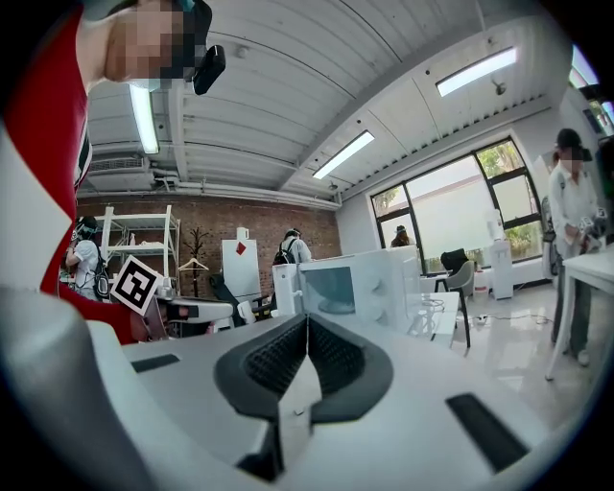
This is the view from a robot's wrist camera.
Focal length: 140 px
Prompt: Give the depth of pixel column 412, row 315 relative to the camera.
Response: The estimated depth of pixel column 412, row 315 from the camera is 0.35 metres.

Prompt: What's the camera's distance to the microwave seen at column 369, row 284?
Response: Measured from the camera, the microwave seen at column 369, row 284 is 0.33 metres away.

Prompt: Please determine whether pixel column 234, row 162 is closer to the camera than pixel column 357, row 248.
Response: Yep

